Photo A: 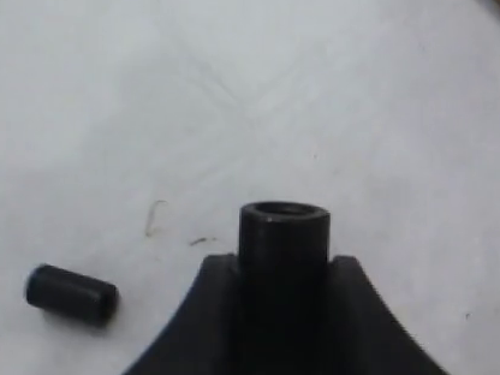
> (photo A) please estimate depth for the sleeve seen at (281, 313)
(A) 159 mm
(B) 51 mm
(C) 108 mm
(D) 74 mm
C
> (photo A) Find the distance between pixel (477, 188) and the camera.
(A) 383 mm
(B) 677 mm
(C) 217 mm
C
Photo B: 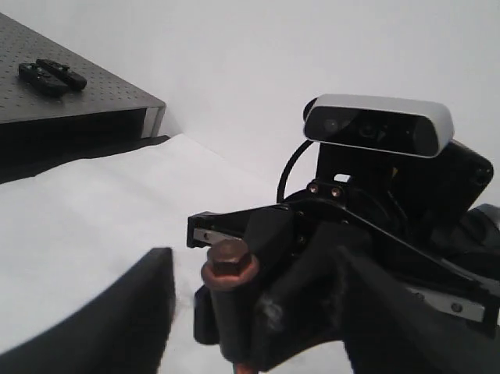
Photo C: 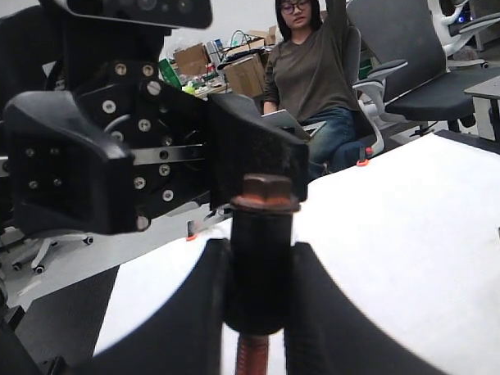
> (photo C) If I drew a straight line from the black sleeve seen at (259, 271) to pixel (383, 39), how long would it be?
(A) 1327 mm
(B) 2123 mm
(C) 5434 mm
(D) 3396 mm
B
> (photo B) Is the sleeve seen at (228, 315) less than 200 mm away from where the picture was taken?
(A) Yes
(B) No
A
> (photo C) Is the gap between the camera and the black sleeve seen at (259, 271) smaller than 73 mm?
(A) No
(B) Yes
A
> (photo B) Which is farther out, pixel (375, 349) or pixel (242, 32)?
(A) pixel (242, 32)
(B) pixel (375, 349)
A
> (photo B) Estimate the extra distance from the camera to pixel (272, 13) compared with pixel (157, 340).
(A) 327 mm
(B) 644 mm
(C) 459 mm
B
